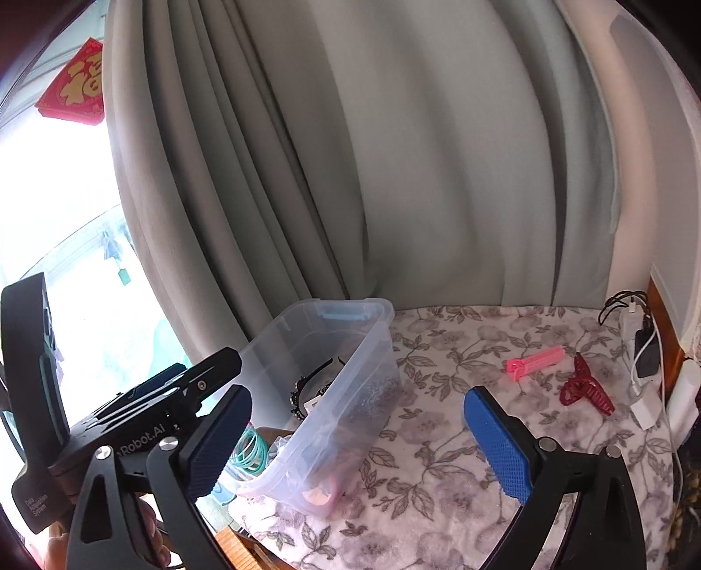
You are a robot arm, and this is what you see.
Give me the range from the camera to the spot at (435, 390). I need it in cm.
Answer:
40.7 cm
Checking: how far is the spot at (277, 457) from my camera right now? I need it in cm.
Answer:
20.4 cm
Between the spot at (350, 518) and the spot at (524, 282), how much farther out is the latter? I need it in cm.
Answer:
16.3 cm
Depth reading at the spot at (518, 427)? I need it in cm.
Answer:
7.4 cm
what depth is the spot at (292, 236) at
I need it in cm.
Answer:
55.4 cm
How much distance separates the camera from the spot at (348, 205)? I need it in cm.
Answer:
51.3 cm
